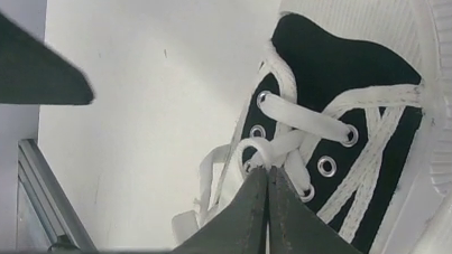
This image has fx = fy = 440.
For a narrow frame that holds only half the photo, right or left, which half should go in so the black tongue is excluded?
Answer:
left
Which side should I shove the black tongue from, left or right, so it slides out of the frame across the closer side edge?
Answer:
left
